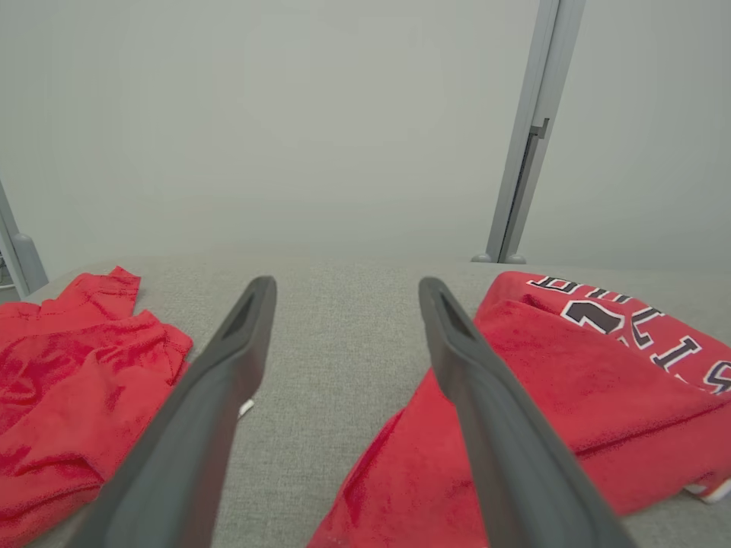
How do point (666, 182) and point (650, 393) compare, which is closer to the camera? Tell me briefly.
Point (650, 393), by the look of it.

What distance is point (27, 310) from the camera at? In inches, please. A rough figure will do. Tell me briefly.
12 inches, roughly.

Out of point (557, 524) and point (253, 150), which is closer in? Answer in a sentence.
It's point (557, 524).

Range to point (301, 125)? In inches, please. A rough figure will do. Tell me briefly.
Somewhere near 25 inches.

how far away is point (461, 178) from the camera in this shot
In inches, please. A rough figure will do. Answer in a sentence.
It's about 27 inches away.

